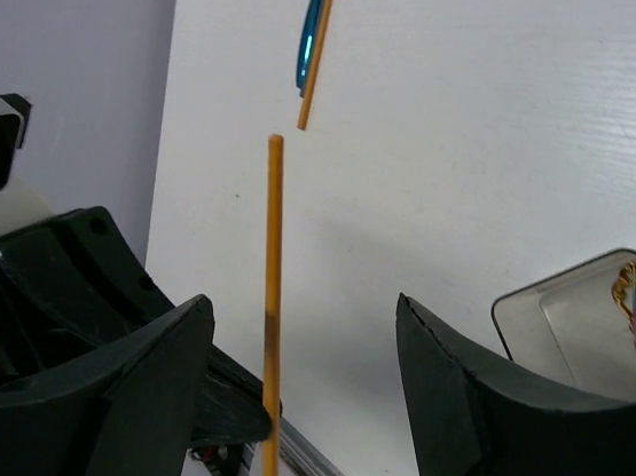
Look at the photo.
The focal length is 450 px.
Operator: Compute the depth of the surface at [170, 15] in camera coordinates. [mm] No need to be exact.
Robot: Its depth is about 720 mm.
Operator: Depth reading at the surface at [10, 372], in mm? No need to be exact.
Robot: Close to 166 mm.
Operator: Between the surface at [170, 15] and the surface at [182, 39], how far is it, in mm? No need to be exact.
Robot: That's roughly 89 mm.
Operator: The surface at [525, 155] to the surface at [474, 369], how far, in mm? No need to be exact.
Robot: My estimate is 244 mm.
